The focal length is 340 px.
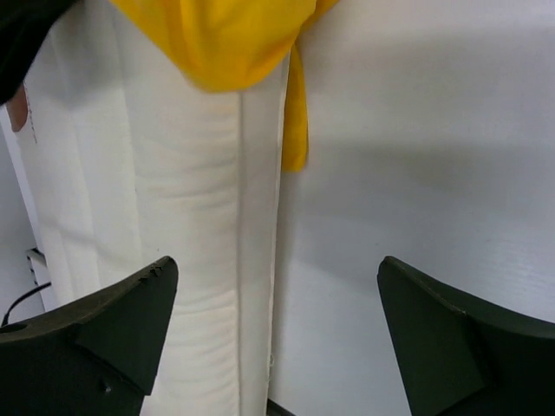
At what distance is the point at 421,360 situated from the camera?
104 mm

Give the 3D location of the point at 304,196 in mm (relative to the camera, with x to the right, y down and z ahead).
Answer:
(15, -10, 239)

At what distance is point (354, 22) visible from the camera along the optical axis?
0.600 ft

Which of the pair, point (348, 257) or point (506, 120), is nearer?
point (506, 120)

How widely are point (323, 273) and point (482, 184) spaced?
0.122 m

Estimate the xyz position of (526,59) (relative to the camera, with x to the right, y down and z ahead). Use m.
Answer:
(0.106, -0.066, 0.147)

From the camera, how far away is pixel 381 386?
0.245 meters

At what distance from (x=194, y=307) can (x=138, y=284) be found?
0.120 metres

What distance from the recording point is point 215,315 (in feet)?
0.739

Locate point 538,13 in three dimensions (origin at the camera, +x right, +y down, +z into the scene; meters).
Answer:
(0.106, -0.082, 0.140)

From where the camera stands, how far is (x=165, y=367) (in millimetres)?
251

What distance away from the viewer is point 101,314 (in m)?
0.085

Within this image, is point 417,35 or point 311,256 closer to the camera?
point 417,35

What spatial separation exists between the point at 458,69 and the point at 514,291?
0.384 ft

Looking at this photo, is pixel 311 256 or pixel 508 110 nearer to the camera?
pixel 508 110

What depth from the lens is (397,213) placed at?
20.2 centimetres

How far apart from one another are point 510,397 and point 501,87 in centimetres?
14.1

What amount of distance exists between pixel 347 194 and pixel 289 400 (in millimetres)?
211

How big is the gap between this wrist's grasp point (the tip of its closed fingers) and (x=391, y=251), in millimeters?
94

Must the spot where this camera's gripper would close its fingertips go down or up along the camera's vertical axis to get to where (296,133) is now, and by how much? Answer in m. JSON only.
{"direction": "up", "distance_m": 0.073}

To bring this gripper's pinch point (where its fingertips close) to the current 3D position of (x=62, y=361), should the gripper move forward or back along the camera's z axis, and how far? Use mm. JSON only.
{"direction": "back", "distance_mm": 79}

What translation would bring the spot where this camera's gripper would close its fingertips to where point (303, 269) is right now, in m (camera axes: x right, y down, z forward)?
(0.018, 0.021, 0.110)

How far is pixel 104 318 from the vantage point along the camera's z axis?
8.6 centimetres

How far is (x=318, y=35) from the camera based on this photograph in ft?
0.644
